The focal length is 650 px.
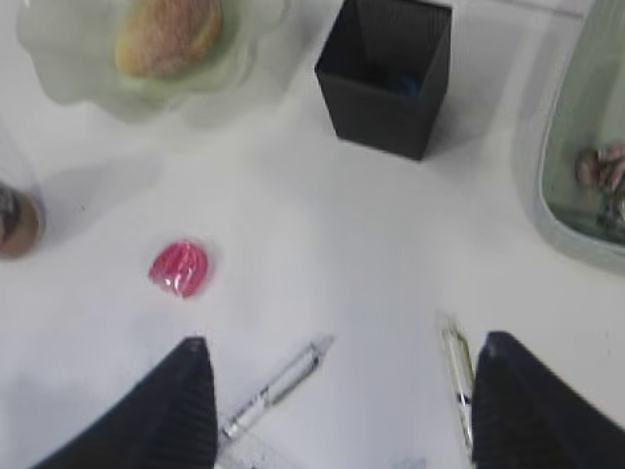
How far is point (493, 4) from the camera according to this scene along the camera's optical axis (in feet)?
1.738

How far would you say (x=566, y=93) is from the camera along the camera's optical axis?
43.8 centimetres

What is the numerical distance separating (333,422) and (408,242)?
0.459ft

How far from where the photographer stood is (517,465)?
0.311 ft

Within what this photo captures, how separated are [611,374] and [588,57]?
0.764 ft

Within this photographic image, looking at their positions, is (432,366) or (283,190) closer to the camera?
(432,366)

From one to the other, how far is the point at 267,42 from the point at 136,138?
137mm

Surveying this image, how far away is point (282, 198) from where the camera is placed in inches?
20.19

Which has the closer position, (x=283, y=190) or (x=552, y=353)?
(x=552, y=353)

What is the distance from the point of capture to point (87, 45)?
0.572m

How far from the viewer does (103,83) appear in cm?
55.2

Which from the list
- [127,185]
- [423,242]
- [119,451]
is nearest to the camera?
[119,451]

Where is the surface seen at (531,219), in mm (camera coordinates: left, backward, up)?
(-162, -471, 11)

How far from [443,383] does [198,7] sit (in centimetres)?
34.6

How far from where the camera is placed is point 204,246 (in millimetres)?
513

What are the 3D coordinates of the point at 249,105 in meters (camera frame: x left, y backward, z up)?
(0.053, -0.543, 0.109)

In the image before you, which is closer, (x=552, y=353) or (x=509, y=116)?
(x=552, y=353)

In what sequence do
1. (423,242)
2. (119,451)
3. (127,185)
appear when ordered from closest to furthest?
(119,451) < (423,242) < (127,185)

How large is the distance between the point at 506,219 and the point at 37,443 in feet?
1.248

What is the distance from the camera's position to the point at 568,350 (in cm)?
44.1

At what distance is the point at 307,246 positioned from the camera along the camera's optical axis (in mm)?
497

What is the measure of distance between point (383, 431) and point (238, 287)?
0.492 ft

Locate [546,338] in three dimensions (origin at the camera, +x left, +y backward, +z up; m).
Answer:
(-0.162, -0.446, -0.072)
